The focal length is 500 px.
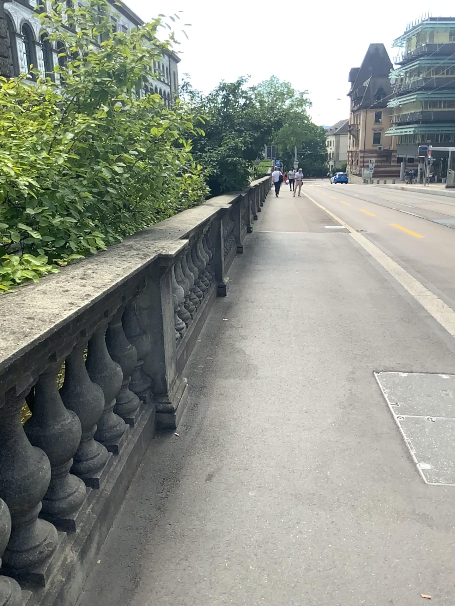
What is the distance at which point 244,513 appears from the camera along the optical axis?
220 centimetres

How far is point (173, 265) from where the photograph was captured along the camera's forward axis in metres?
3.16

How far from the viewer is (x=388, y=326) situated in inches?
182

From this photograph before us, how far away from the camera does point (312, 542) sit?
2.04 meters

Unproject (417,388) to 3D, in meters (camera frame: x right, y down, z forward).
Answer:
(1.32, 0.64, 3.48)

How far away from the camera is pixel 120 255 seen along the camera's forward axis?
244cm

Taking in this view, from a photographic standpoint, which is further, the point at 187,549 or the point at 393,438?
the point at 393,438

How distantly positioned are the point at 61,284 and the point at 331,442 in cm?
175

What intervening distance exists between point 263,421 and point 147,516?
1.04 meters

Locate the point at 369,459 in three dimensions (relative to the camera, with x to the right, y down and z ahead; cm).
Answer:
(75, 85, 263)

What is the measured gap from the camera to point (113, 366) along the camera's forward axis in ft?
7.62

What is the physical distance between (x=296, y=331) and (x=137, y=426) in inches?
94.0

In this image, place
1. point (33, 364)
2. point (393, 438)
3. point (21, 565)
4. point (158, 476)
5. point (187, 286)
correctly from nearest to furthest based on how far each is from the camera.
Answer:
point (33, 364), point (21, 565), point (158, 476), point (393, 438), point (187, 286)

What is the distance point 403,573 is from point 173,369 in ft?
5.62

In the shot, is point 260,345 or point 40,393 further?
point 260,345

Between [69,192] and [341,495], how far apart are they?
2.01 m

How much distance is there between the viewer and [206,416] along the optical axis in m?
3.09

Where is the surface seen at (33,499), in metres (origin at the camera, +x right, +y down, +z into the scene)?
(-0.58, 0.61, 1.52)

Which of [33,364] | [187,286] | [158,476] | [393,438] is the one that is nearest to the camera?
[33,364]

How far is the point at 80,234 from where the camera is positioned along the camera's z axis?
8.20ft

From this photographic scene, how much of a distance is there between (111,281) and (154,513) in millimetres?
1055

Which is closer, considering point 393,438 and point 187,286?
point 393,438

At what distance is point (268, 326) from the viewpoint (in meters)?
4.73
